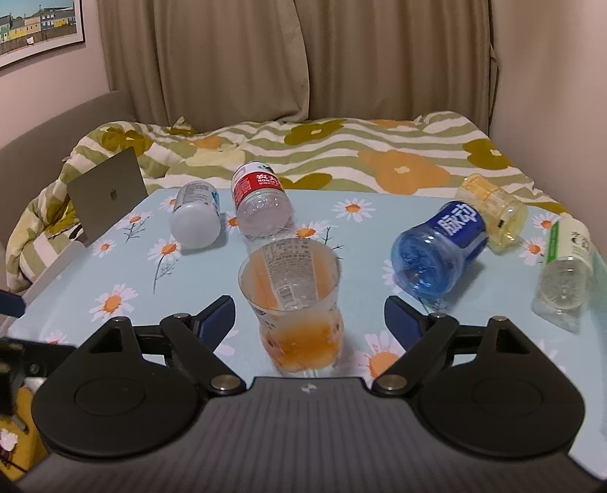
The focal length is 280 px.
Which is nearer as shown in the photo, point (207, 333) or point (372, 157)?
point (207, 333)

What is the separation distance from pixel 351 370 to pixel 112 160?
808 millimetres

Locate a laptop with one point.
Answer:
[108,195]

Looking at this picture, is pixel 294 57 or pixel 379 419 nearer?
pixel 379 419

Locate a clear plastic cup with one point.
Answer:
[294, 300]

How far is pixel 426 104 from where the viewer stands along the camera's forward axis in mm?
1323

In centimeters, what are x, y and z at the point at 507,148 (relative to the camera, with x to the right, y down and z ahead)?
(91.4, -38.6, 101.6)

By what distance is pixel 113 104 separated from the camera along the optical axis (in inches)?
49.74

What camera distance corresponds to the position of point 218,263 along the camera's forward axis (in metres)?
0.296

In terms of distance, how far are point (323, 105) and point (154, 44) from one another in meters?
1.075

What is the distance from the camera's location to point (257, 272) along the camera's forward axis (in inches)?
6.47

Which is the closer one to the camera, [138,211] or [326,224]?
[326,224]

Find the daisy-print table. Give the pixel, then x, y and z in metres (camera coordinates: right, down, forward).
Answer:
(125, 281), at (-0.214, 0.057, 0.282)

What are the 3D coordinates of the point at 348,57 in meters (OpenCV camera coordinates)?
(0.208, -0.872, 1.204)

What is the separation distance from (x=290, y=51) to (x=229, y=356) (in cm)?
128.7

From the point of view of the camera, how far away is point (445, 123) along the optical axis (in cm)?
108.9

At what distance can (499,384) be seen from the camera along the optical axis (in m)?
0.046

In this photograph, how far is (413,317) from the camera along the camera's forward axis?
103 mm

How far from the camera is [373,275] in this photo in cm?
26.3

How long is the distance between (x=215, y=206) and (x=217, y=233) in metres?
0.031
